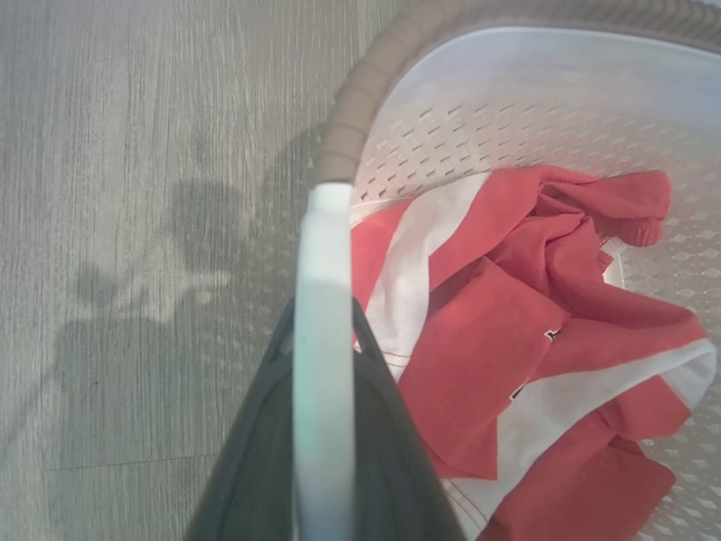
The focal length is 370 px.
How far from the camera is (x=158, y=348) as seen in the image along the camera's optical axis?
0.201 meters

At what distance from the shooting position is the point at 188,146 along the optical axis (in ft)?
0.686

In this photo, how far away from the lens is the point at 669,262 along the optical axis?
0.253 m

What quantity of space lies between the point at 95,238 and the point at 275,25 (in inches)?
6.76

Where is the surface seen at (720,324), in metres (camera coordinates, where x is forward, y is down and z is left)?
(0.232, 0.033, -0.220)

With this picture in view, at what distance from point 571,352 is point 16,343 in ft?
0.928

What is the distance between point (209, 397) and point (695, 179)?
11.90 inches

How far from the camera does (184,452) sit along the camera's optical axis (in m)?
0.203

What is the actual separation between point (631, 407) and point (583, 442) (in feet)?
0.113

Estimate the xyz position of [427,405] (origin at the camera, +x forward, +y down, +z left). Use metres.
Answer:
(0.185, 0.066, -0.032)

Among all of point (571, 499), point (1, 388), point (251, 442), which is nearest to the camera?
point (251, 442)

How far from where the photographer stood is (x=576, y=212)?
8.78 inches

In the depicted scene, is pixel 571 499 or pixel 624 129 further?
pixel 571 499

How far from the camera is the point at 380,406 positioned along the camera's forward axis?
68 mm

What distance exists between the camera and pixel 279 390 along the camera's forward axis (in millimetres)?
69

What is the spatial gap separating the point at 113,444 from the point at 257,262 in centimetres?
12.6

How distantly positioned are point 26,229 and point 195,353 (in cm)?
11.3

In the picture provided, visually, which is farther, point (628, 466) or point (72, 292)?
point (628, 466)

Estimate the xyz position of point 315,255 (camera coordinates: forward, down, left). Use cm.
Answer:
(7.7, -0.3, 0.9)

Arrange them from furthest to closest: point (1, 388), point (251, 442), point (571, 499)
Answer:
point (571, 499) → point (1, 388) → point (251, 442)

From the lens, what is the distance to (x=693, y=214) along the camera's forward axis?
0.233 metres

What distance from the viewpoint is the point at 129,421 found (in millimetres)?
195

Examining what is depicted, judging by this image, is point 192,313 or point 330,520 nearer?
point 330,520
